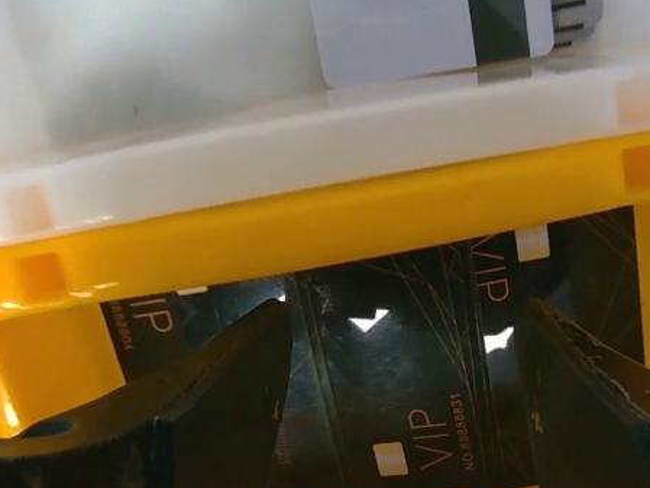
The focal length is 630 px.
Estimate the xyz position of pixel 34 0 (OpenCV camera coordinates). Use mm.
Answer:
(-70, -60, 161)

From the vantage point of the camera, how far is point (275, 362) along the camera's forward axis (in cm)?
13.2

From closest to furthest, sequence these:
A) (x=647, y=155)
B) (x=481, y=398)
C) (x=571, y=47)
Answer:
(x=647, y=155) < (x=571, y=47) < (x=481, y=398)

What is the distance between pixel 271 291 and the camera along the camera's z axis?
0.174 meters

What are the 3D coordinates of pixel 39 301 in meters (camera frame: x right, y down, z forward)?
(-0.041, 0.008, 0.098)

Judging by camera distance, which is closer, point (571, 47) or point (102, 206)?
point (102, 206)

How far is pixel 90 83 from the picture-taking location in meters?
0.166

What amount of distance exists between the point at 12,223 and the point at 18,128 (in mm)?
85

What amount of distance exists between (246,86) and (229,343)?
7.7 centimetres

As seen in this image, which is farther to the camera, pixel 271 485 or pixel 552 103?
pixel 271 485

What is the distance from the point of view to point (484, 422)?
175 millimetres

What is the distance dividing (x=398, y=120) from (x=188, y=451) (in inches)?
2.06

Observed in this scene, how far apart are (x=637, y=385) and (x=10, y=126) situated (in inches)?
6.26

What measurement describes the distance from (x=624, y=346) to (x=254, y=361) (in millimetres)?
108

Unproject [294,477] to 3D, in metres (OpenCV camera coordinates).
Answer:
(-0.008, 0.069, 0.190)

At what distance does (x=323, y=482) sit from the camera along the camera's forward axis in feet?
0.621

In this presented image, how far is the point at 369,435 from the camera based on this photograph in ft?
0.598

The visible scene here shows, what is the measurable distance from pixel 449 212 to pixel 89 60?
0.114m

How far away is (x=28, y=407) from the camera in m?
0.149

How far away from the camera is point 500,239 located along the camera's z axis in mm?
160

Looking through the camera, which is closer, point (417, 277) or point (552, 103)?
point (552, 103)

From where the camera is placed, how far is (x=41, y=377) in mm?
154

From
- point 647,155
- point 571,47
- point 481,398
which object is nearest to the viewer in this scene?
point 647,155
